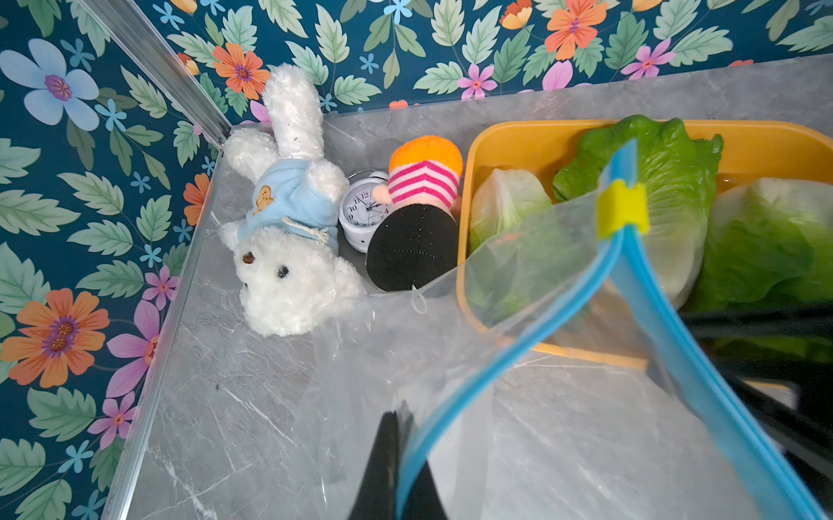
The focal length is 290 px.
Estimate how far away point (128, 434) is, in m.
0.404
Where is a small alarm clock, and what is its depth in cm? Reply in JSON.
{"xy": [362, 213], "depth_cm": 37.5}
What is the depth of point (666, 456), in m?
0.273
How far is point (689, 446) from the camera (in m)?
0.272
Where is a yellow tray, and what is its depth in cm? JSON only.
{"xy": [533, 143], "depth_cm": 36.4}
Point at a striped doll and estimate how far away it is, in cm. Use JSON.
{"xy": [412, 250], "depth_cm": 29.2}
